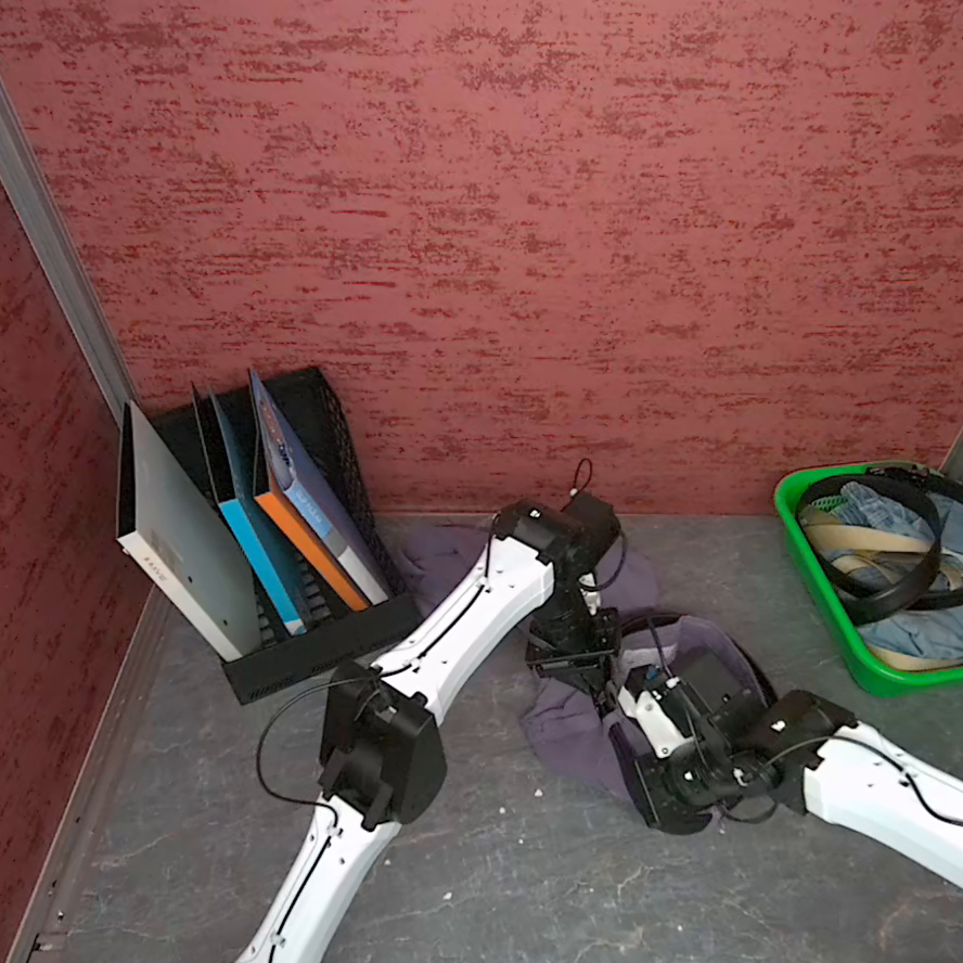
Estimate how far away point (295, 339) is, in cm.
102.3
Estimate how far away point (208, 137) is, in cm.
83.4
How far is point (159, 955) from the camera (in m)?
0.824
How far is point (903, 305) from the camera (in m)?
0.987
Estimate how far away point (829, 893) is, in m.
0.875
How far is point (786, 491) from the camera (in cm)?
114.9
